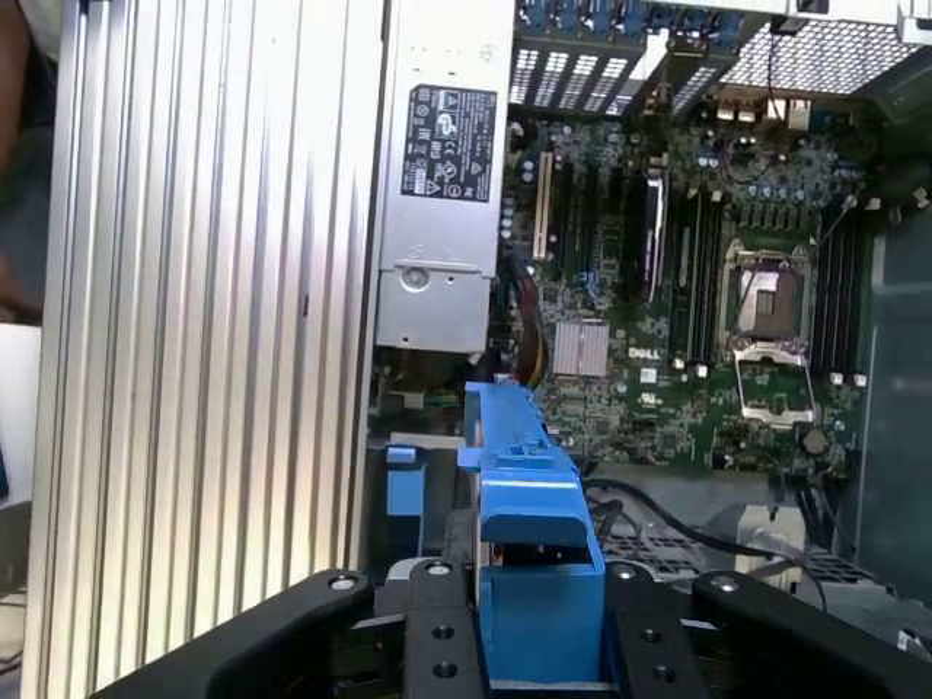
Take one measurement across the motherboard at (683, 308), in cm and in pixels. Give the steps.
Real size ≈ 28.7 cm
Endpoints: (677, 464), (691, 124)
Size in the image = √((691 − 677)² + (464 − 124)²) = 340 px
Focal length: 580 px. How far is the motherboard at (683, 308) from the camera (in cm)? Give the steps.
Depth = focal length × real size / size in the image = 580 × 28.7 / 340 = 49.0 cm
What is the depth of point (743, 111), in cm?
46.9
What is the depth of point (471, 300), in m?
0.33
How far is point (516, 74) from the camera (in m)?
0.42
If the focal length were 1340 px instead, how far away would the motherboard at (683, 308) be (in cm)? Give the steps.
Depth = focal length × real size / size in the image = 1340 × 28.7 / 340 = 113.1 cm
